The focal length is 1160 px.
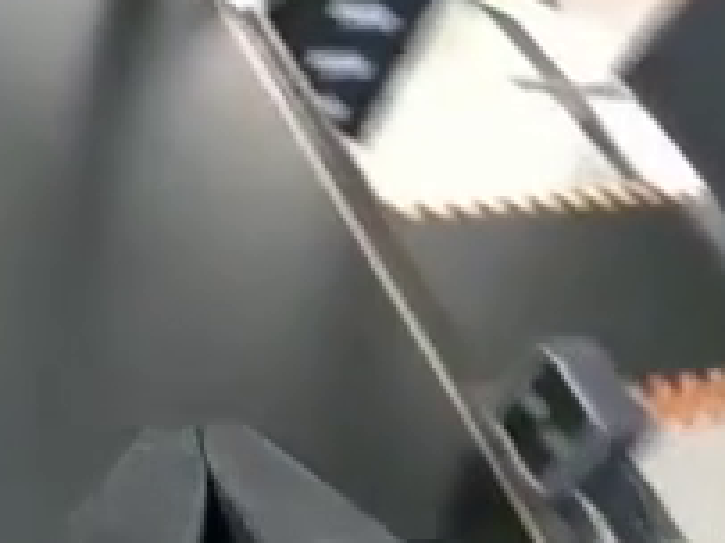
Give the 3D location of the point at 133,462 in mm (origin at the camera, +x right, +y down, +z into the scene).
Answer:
(-19, 16, 93)

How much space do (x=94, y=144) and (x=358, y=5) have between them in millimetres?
372

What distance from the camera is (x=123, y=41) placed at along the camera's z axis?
59.5 centimetres

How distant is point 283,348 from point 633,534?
0.149 m

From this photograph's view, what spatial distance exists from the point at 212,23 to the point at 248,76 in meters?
0.048

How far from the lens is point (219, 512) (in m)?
0.086

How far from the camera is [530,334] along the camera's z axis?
1.995 metres

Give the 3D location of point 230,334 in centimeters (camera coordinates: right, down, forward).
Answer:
(-5.5, 2.6, 47.8)

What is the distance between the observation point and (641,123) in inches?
104.83

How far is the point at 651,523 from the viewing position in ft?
1.496

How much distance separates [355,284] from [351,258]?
0.016 m

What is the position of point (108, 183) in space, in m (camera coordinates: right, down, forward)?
(-0.114, -0.040, 0.512)

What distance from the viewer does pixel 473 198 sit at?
224.4cm

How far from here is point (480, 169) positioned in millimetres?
2330

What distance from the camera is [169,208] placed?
1.696ft

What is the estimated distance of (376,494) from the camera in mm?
451
